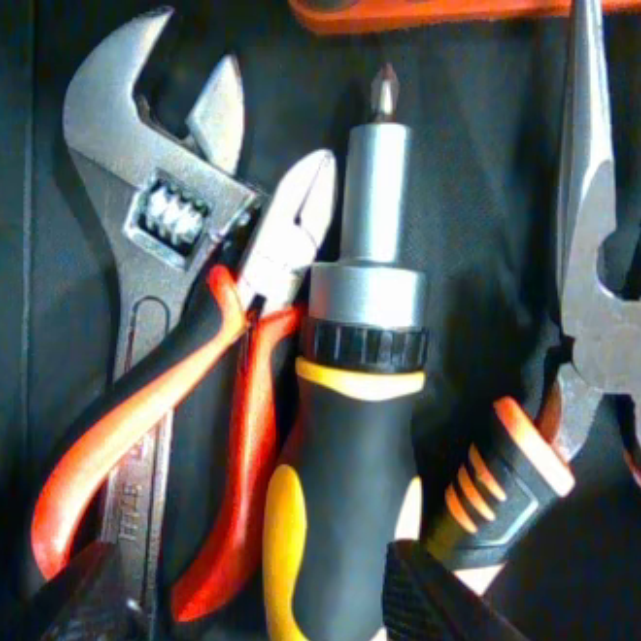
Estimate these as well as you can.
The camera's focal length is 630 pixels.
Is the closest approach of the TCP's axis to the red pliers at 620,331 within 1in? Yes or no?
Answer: no
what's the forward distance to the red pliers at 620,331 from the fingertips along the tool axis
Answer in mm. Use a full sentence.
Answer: Depth-wise, along the approach, the red pliers at 620,331 lies in front of the fingers by 24mm.
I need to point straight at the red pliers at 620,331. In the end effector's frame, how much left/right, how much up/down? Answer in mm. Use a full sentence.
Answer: The alignment correction needed for the red pliers at 620,331 in the gripper frame is 61mm to the right and 30mm up.
